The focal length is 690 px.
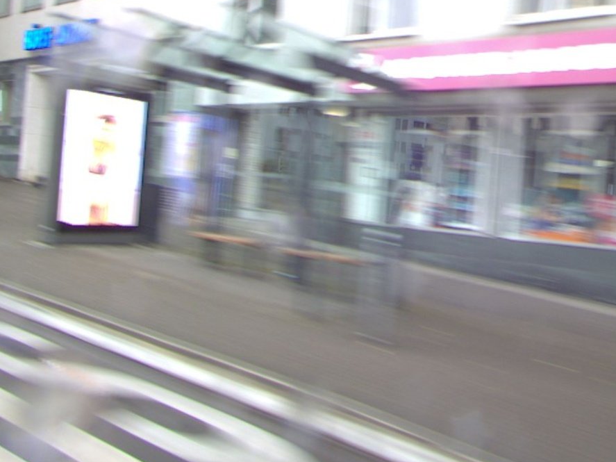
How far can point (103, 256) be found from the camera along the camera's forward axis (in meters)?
9.03

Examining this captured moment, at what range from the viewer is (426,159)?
12131 mm

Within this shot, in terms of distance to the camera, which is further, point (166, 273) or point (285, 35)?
point (285, 35)

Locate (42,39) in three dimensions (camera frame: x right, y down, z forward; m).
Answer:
(-6.95, -4.98, 19.96)

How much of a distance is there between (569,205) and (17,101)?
17.0 meters

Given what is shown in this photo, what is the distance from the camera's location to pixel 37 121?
828 inches

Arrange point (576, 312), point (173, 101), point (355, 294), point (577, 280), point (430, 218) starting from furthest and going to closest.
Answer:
1. point (173, 101)
2. point (430, 218)
3. point (577, 280)
4. point (576, 312)
5. point (355, 294)

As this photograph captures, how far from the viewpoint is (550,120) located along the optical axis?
1192cm

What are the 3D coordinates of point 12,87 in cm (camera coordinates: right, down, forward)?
(-863, -418, 2258)

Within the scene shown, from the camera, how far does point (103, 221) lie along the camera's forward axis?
32.7 feet

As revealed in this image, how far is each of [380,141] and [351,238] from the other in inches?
72.2

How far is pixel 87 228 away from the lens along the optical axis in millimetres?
9721

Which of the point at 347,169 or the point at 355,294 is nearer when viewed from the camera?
the point at 355,294

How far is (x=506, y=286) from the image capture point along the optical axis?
9.65 meters

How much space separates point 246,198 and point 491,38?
682 cm

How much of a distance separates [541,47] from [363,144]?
4.36m

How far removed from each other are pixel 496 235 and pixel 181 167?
4.81 m

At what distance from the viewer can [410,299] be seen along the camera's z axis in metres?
8.07

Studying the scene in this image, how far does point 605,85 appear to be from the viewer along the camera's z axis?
8.55 metres

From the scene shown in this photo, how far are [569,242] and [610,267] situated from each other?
28.2 inches

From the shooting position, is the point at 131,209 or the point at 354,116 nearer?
the point at 131,209

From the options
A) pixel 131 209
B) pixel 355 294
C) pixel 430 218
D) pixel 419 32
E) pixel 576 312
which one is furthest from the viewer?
pixel 430 218

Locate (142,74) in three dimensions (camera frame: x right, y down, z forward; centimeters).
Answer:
(-225, -213, 1022)
